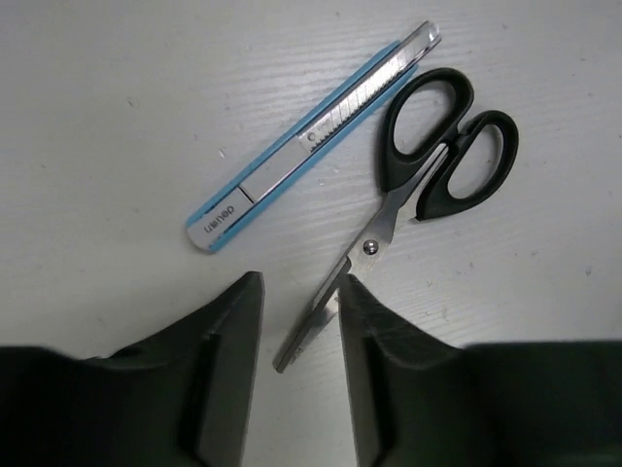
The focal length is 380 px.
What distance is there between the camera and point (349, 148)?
17.2 centimetres

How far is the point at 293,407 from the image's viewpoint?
7.08 inches

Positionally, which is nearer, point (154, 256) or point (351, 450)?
point (154, 256)

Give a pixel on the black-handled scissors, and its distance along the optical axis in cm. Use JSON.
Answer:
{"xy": [442, 161], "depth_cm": 17.7}

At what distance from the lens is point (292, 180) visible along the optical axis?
6.54 inches

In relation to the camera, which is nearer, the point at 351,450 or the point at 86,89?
the point at 86,89

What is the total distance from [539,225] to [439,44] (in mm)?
102

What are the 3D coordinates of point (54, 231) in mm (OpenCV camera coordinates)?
(-108, -3, 157)

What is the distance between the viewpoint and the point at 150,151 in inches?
6.28

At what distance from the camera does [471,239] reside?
0.19m

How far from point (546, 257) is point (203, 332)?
7.11 inches

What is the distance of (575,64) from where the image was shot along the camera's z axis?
18.6 cm

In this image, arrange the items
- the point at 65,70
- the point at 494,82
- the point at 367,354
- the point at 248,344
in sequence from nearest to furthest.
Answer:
the point at 367,354
the point at 248,344
the point at 65,70
the point at 494,82

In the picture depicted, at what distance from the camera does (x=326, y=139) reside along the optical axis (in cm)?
16.8

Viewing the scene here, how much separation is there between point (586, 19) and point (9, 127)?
0.27 meters

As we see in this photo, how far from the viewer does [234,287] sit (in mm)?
124

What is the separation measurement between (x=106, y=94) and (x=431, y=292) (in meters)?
0.17

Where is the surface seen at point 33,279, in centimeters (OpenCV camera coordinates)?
(-11.7, 1.7, 15.7)

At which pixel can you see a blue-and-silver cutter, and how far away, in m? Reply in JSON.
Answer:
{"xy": [311, 141], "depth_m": 0.167}
